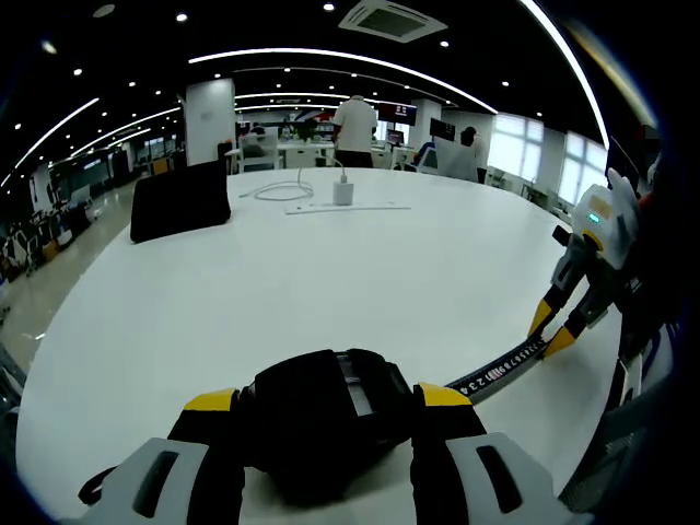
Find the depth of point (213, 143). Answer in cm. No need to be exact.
~422 cm
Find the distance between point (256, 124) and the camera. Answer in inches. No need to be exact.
~187 in
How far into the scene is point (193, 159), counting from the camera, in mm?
~4168 mm
